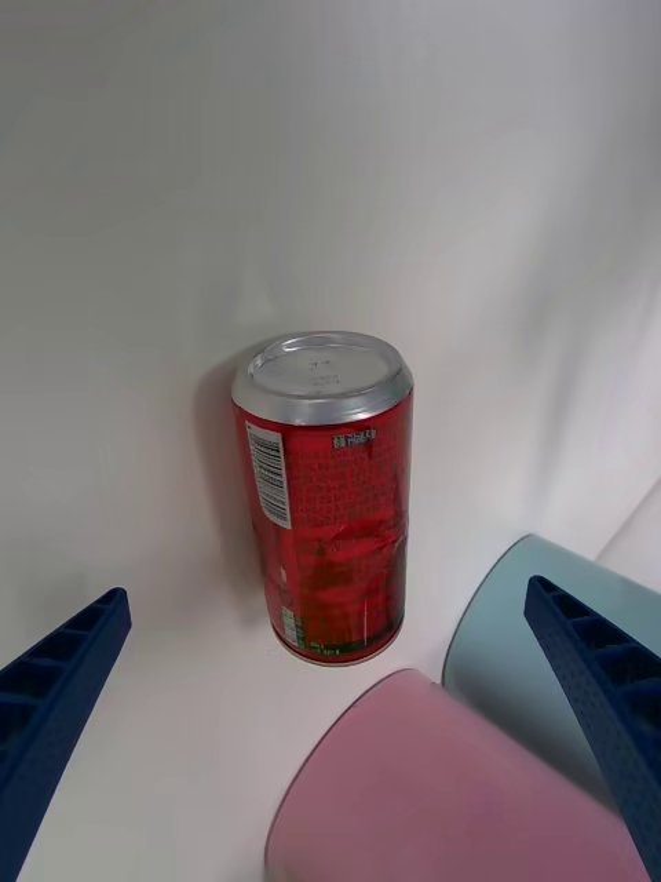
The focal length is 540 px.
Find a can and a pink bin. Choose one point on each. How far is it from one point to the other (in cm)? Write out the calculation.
Can: at (324, 445), depth ≈ 13.7 cm
Pink bin: at (406, 779), depth ≈ 27.8 cm
Gap in the image plane ≈ 17.9 cm
Depth gap = 27.8 - 13.7 = 14.1 cm
Straight-line distance = √(gap in the image plane² + depth gap²) = √(17.9² + 14.1²) = 22.8 cm
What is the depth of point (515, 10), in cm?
19.5
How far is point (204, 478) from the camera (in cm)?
17.2
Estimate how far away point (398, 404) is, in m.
0.142
